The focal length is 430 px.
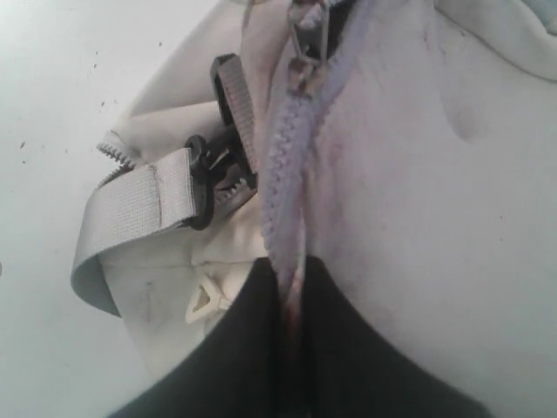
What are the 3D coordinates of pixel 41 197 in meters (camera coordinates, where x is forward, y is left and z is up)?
(0.296, 0.161, -0.005)

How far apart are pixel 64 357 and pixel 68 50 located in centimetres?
22.0

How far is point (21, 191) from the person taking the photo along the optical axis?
298mm

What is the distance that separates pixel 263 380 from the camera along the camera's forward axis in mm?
69

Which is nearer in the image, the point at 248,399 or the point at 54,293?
the point at 248,399

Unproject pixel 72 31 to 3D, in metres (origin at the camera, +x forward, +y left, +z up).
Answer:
(0.334, 0.158, 0.122)

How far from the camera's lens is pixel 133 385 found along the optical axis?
26.0 centimetres

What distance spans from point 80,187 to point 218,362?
0.259 meters

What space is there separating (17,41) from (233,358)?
35.4cm

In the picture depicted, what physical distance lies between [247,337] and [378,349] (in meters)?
0.024

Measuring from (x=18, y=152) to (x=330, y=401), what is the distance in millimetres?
316

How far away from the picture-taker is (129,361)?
0.864ft

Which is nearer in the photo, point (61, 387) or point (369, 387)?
point (369, 387)

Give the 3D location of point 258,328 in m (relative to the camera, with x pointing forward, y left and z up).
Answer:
(0.083, 0.004, -0.027)

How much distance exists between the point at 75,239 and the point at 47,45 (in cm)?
15.6

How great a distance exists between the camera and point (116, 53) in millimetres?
326

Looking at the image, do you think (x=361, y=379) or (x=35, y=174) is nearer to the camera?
(x=361, y=379)

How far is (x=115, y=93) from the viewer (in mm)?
316

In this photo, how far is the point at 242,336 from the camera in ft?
0.264

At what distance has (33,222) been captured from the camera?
29.1 centimetres

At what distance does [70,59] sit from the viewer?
32.7 cm
